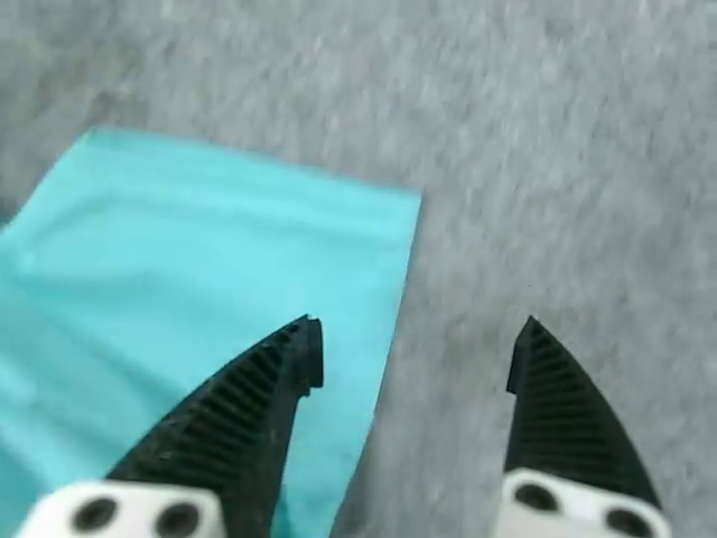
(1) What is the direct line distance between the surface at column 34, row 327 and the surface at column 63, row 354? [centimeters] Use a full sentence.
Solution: Measured point to point, the surface at column 34, row 327 and the surface at column 63, row 354 are 1.3 cm apart.
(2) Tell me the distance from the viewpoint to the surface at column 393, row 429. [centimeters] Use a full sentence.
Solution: Measured from the camera, the surface at column 393, row 429 is 19.1 cm away.
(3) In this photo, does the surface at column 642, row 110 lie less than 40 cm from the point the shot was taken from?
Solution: yes
